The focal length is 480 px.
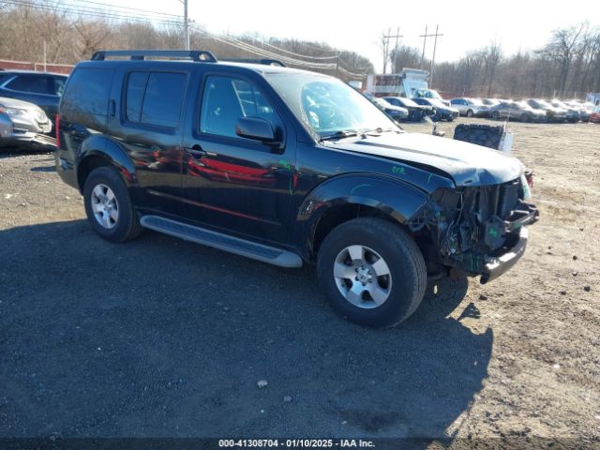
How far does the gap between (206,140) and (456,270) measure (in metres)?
2.50

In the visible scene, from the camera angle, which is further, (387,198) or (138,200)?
(138,200)

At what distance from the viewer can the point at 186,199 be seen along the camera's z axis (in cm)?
480

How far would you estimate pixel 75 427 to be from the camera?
269 centimetres

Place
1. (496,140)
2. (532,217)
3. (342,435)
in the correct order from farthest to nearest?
1. (496,140)
2. (532,217)
3. (342,435)

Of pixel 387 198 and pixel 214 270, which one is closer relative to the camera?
pixel 387 198

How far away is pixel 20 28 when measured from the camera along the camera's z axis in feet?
112

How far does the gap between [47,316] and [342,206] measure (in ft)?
8.42

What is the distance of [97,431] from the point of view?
2666 mm

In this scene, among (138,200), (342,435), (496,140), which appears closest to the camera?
(342,435)

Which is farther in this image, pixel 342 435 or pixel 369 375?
pixel 369 375

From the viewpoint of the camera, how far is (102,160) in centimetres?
559

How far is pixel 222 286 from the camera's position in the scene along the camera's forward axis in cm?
457

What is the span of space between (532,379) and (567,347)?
65cm

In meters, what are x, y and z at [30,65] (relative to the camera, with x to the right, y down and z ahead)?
(-14.67, -8.70, 26.05)

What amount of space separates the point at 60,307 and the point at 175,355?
1.31 m

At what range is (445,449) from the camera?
8.57ft

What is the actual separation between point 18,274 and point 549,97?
8089 centimetres

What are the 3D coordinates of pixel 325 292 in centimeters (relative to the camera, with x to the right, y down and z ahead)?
(22, 56, 400)

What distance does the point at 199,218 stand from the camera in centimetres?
480

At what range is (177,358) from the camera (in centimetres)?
338

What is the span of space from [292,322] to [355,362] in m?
0.73

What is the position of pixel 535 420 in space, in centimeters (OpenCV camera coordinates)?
(142, 117, 287)
